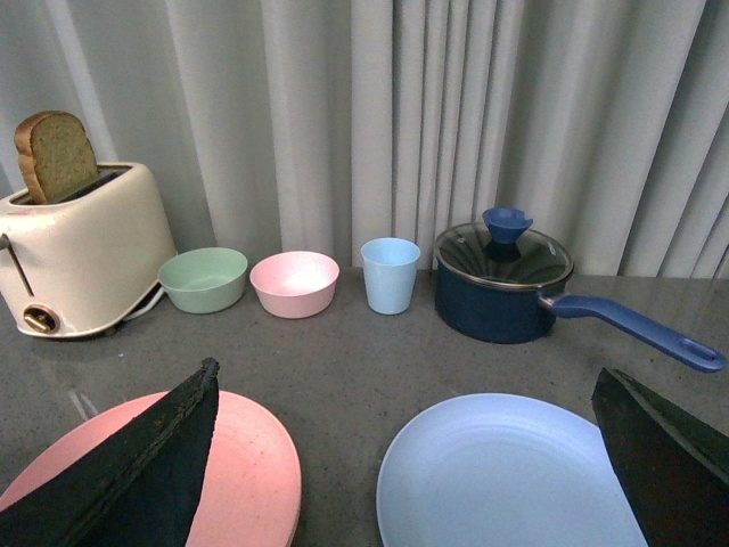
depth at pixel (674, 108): 56 centimeters
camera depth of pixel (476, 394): 43 centimeters
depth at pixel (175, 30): 52 centimeters
